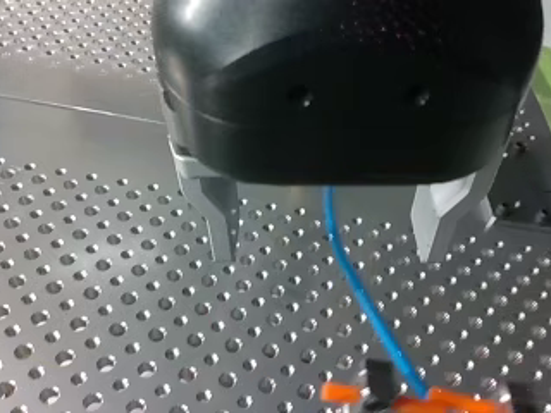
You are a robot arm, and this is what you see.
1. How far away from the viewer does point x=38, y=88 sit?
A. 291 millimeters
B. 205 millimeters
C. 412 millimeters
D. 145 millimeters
C
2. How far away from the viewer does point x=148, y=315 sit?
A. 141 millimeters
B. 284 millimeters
B
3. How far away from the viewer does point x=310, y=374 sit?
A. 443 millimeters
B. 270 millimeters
B
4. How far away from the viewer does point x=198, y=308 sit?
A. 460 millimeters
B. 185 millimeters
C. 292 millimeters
C
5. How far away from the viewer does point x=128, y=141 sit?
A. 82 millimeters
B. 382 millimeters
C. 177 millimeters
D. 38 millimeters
B
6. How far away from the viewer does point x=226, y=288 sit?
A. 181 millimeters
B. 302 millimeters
B
